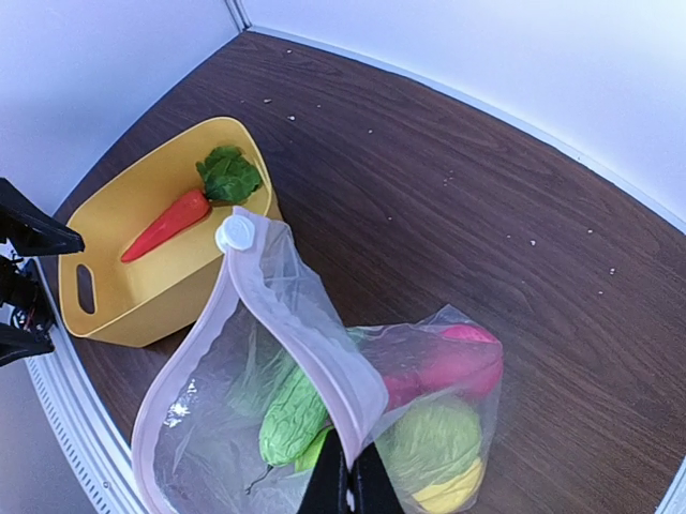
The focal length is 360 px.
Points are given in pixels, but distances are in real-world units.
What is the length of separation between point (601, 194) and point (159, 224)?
0.629 meters

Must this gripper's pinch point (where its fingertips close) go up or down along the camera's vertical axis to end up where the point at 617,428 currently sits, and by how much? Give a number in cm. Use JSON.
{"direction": "down", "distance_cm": 13.9}

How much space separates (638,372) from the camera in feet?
1.026

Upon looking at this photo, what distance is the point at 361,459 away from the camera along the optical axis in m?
0.076

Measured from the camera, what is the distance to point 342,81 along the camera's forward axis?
22.84 inches

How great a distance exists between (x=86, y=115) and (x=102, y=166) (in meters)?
0.130

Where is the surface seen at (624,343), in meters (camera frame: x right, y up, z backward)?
(0.322, -0.103, -0.331)

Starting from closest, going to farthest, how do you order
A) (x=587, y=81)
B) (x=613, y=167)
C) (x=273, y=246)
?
(x=273, y=246) → (x=587, y=81) → (x=613, y=167)

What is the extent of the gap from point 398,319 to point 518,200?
21.9cm

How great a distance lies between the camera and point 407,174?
1.560ft

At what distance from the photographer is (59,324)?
486 mm

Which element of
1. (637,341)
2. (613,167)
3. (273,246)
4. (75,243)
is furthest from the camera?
(613,167)

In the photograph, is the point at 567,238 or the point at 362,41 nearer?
the point at 567,238

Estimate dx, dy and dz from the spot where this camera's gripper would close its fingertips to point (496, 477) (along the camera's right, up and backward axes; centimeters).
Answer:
(15.2, -17.5, -21.4)

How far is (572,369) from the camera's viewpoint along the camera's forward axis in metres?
0.335

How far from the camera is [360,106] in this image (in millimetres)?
546

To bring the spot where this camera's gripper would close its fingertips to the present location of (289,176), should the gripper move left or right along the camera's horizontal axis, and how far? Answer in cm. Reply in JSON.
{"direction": "left", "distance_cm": 8.6}

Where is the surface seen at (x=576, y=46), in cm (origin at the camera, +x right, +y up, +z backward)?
(27.8, 25.5, -33.3)

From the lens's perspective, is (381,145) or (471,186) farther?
(381,145)

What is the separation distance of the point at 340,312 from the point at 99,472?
0.426 metres

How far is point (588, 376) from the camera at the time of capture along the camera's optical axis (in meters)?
0.327

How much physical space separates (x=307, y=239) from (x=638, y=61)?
1.547ft

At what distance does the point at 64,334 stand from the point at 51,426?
0.160m

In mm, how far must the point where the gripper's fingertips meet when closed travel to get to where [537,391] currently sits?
328

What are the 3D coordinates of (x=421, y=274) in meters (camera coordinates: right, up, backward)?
(0.085, -0.023, -0.415)

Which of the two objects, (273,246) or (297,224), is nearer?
(273,246)

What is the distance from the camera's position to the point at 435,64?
52.2 centimetres
